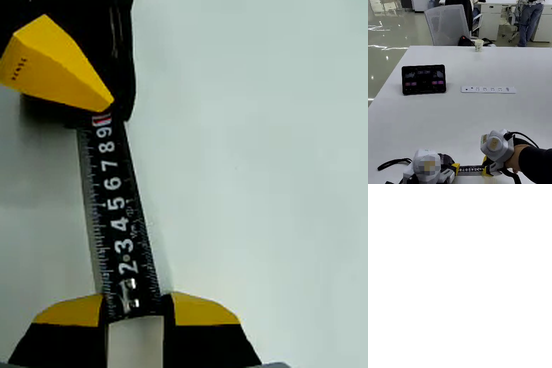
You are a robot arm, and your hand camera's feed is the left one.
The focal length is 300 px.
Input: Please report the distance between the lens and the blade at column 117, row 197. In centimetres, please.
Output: 12.2 centimetres.
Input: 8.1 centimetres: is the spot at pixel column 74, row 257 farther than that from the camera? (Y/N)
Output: Y.
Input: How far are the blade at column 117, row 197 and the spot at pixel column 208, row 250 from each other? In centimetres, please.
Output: 5.1 centimetres.
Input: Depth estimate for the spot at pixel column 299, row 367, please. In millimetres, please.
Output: 126 millimetres.
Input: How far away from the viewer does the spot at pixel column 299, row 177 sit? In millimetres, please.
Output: 158 millimetres.
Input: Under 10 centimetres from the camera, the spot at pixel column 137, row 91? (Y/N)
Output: N.
